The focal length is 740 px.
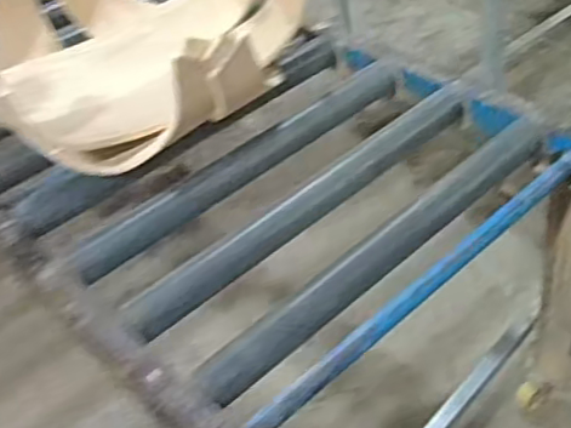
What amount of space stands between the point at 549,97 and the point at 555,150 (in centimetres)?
129.7

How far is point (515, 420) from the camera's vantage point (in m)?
1.408

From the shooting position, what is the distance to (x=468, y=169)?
0.993m

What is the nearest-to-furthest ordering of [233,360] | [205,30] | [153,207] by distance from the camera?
[233,360]
[153,207]
[205,30]

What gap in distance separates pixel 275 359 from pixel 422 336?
2.965 ft

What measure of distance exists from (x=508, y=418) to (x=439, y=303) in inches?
14.45

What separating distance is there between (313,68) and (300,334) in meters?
0.520

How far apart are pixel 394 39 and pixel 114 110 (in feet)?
5.219

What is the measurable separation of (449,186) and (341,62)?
45.9 cm

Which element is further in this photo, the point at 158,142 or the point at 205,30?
the point at 205,30

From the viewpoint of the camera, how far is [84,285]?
0.985m

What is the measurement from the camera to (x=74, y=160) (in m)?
1.181

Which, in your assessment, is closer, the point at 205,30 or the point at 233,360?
the point at 233,360

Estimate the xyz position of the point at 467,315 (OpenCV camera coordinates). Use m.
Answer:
(0.441, 0.247, 1.749)

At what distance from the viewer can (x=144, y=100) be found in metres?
1.212

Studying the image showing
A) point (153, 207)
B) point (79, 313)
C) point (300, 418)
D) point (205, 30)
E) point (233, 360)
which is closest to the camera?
point (233, 360)

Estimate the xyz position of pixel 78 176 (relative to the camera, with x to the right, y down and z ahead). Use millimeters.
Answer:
(-308, -58, 1171)

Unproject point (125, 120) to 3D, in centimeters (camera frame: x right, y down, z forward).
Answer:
(-24.6, -14.7, 120.2)

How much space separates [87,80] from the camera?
4.107ft

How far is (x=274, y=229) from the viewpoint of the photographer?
40.98 inches

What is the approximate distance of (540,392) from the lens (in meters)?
1.437

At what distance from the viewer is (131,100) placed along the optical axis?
1203mm
